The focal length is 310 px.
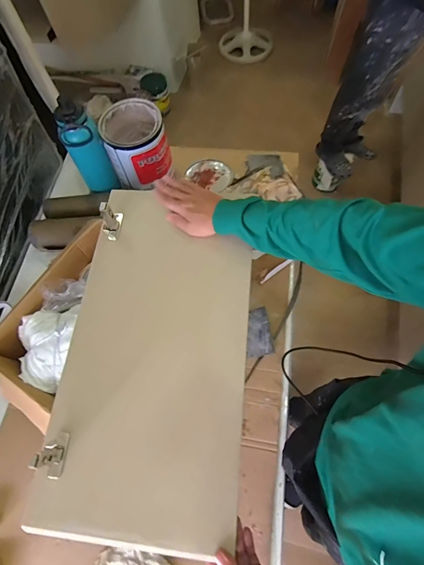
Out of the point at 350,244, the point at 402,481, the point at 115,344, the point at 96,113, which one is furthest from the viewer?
the point at 96,113

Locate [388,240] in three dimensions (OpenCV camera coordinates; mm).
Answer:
(212, -50, 375)

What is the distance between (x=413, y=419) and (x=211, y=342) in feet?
0.945

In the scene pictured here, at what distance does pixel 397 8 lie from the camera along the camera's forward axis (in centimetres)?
99.0

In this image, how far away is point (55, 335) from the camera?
0.575 metres

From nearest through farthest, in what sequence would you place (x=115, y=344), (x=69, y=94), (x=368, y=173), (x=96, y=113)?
(x=115, y=344) → (x=368, y=173) → (x=96, y=113) → (x=69, y=94)

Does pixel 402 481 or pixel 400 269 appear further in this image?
pixel 400 269

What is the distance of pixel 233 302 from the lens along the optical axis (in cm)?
53.0

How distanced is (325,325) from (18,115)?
55.80 inches

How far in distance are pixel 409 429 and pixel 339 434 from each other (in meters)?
0.202

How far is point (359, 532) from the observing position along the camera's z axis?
0.401 metres

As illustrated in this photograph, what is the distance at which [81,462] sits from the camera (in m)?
0.461

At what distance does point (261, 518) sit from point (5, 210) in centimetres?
90.4

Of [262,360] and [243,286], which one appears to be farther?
[262,360]

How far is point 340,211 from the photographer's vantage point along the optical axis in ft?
1.445

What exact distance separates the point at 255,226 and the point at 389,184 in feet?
5.098

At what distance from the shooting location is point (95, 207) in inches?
33.98

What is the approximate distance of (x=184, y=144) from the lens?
2.273m

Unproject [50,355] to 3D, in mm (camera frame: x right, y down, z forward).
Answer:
(-293, 131, 565)

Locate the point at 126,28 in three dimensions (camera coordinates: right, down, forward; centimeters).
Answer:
(-52.1, -155.0, 190.6)

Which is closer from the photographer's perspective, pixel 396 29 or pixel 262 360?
pixel 262 360

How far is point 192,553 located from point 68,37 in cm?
244.8

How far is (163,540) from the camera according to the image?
1.380 feet
